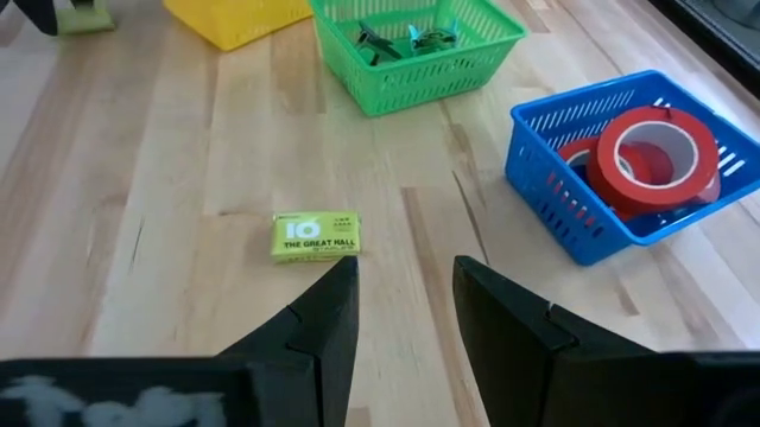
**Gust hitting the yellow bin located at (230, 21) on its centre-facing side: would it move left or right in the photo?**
left

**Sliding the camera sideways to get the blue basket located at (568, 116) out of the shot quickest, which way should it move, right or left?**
left

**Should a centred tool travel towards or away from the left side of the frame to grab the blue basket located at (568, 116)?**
away from

